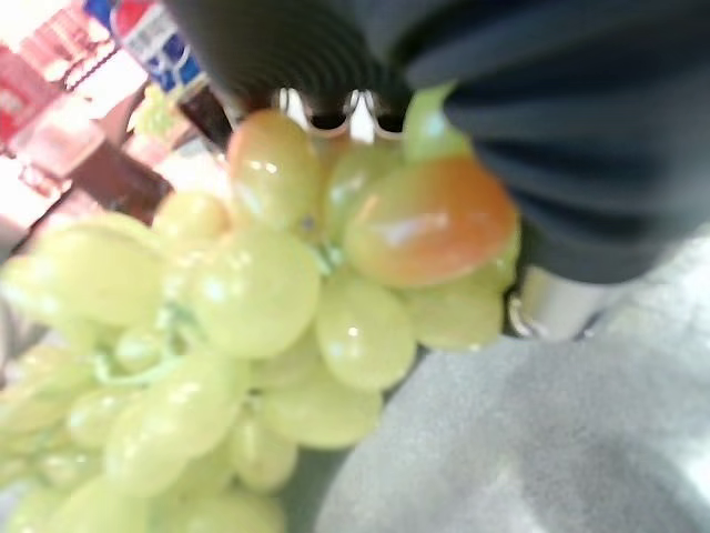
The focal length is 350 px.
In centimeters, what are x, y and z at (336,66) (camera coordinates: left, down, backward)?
(0.5, -4.7, -7.3)

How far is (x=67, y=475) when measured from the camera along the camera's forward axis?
9.0cm

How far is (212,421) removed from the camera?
76 millimetres

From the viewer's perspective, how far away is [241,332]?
74mm

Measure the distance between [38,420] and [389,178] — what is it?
108 mm

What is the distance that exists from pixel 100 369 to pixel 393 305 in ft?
0.255

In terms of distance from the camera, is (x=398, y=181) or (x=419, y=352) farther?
(x=419, y=352)

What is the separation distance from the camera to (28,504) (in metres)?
0.087

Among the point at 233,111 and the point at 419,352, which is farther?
the point at 419,352

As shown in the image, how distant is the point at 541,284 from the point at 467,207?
0.024 meters

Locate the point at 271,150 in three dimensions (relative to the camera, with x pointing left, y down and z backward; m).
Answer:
(0.022, -0.034, -0.085)

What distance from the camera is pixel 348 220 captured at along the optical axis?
8.3 centimetres

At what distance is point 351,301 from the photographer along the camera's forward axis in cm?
8.3

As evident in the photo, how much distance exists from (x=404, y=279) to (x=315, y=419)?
0.041 m

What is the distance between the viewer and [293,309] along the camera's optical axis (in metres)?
0.077

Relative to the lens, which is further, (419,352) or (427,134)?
(419,352)

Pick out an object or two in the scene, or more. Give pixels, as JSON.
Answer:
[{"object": "grapes", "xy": [256, 300]}]

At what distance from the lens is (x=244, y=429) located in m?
0.085
